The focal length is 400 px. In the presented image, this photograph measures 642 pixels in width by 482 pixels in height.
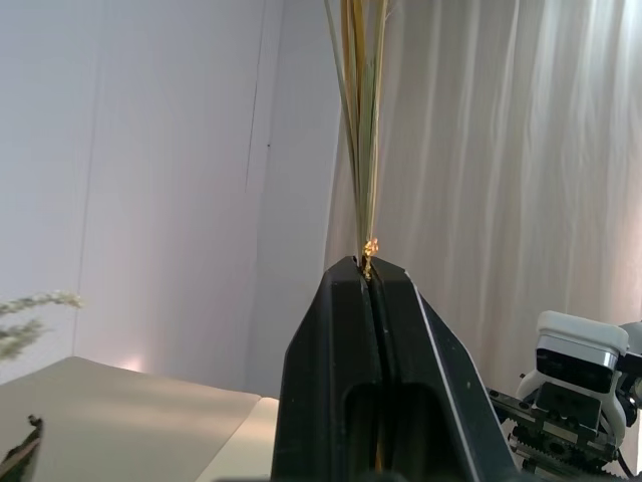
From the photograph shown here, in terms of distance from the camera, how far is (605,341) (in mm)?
231

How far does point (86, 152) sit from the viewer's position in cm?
80.2

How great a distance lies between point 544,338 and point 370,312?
220 millimetres

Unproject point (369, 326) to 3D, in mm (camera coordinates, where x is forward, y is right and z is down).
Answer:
(67, 8, 14)

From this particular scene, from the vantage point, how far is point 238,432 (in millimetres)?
624

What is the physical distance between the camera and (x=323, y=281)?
0.267ft

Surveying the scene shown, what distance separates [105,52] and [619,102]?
4.678 feet

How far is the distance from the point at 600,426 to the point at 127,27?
101.1 cm

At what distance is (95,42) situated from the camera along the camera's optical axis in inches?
30.74

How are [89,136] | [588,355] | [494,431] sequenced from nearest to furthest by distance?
[494,431] → [588,355] → [89,136]

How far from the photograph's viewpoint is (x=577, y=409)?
23.3 centimetres

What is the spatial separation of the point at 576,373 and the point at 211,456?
0.489 metres

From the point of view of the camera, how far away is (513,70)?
51.11 inches

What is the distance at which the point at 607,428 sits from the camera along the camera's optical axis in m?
0.231

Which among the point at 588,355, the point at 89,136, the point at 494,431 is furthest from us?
the point at 89,136

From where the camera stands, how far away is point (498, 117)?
4.306 ft

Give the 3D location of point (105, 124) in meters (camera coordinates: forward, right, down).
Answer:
(0.829, -0.454, -0.255)

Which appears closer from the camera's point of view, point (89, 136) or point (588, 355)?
point (588, 355)

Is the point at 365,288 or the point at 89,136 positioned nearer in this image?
the point at 365,288

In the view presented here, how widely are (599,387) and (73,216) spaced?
0.883 m

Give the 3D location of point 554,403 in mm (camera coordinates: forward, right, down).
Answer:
(240, 143, 97)

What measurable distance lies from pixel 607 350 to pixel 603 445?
0.052m
